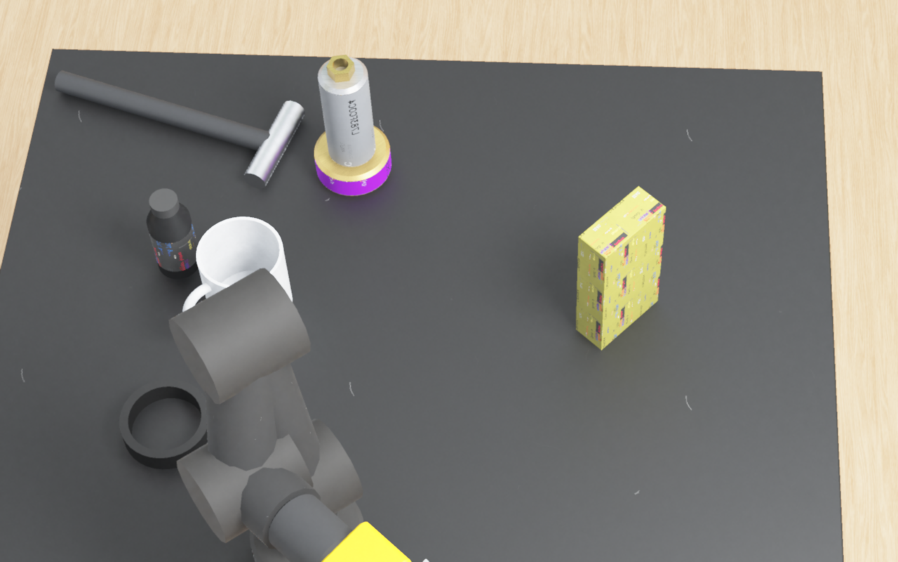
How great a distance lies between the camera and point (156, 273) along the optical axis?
7.199 feet

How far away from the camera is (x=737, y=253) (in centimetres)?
218.0

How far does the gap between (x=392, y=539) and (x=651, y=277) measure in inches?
15.20

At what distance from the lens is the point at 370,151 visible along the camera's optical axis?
2.21 metres

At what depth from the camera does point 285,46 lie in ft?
11.42

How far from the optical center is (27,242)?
2225mm

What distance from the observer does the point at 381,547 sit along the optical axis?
5.660 ft

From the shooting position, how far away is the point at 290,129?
2274 millimetres

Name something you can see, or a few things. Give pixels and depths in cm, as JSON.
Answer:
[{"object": "box", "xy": [619, 267], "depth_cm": 201.6}, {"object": "can", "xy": [348, 116], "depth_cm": 214.3}]

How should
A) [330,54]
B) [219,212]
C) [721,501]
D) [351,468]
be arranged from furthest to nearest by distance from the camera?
[330,54] → [219,212] → [721,501] → [351,468]

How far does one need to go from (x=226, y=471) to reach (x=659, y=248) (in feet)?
1.75

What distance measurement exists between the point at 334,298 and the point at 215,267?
0.433 feet

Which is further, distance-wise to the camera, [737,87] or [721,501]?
[737,87]

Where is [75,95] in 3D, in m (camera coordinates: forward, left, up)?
(2.325, 0.434, 0.216)

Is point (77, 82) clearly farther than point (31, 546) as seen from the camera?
Yes

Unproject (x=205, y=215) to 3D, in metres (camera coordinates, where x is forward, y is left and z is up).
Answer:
(2.236, 0.273, 0.073)

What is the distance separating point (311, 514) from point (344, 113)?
536mm

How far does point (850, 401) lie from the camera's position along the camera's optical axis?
304.2 centimetres
